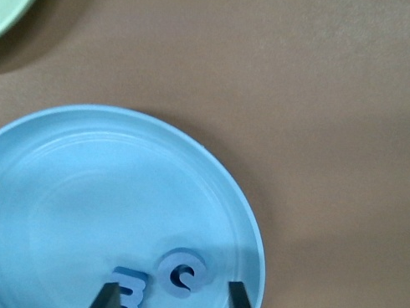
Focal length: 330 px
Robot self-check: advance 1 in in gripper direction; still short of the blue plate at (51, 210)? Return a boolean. true
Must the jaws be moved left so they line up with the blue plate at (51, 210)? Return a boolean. true
